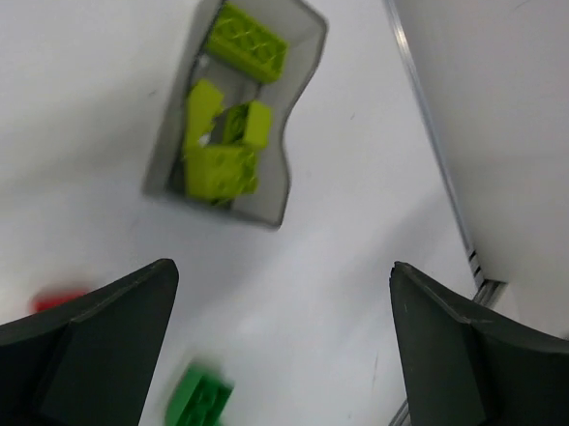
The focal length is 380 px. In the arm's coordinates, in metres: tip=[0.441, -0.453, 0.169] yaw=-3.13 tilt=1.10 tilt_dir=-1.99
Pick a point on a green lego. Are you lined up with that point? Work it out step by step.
Green lego: at (200, 404)
Going straight down, the gripper lands at: (151, 261)
Error right in the image: about 0.032 m
Error up in the image: about -0.099 m
Image right, in the arm's axes = (cos(yaw), sin(yaw)) = (cos(-3.13), sin(-3.13)) = (-1.000, -0.012)
Image up, in the arm's axes = (-sin(yaw), cos(yaw)) = (0.012, -1.000)
Move = error right * image right + error up * image up = 0.032 * (-1.000, -0.012) + (-0.099) * (0.012, -1.000) = (-0.033, 0.099) m
New position = tip + move = (0.441, -0.453) + (-0.033, 0.099) = (0.408, -0.354) m
Length of the move = sqrt((-0.033)^2 + 0.099^2) = 0.104 m
Lined up (within 0.02 m)? 0.104 >= 0.02, so no
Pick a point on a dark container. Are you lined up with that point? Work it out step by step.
Dark container: at (264, 201)
Going straight down, the gripper lands at: (151, 261)
Error right in the image: about 0.065 m
Error up in the image: about 0.043 m
Image right, in the arm's axes = (cos(yaw), sin(yaw)) = (cos(-3.13), sin(-3.13)) = (-1.000, -0.012)
Image up, in the arm's axes = (-sin(yaw), cos(yaw)) = (0.012, -1.000)
Move = error right * image right + error up * image up = 0.065 * (-1.000, -0.012) + 0.043 * (0.012, -1.000) = (-0.064, -0.044) m
New position = tip + move = (0.441, -0.453) + (-0.064, -0.044) = (0.377, -0.497) m
Length of the move = sqrt((-0.064)^2 + (-0.044)^2) = 0.078 m
Lined up (within 0.02 m)? 0.078 >= 0.02, so no
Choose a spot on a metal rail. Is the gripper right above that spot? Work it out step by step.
Metal rail: at (434, 138)
Going straight down, the gripper lands at: (151, 261)
Error right in the image: about 0.346 m
Error up in the image: about 0.153 m
Image right, in the arm's axes = (cos(yaw), sin(yaw)) = (cos(-3.13), sin(-3.13)) = (-1.000, -0.012)
Image up, in the arm's axes = (-sin(yaw), cos(yaw)) = (0.012, -1.000)
Move = error right * image right + error up * image up = 0.346 * (-1.000, -0.012) + 0.153 * (0.012, -1.000) = (-0.344, -0.157) m
New position = tip + move = (0.441, -0.453) + (-0.344, -0.157) = (0.097, -0.610) m
Length of the move = sqrt((-0.344)^2 + (-0.157)^2) = 0.378 m
Lined up (within 0.02 m)? 0.378 >= 0.02, so no
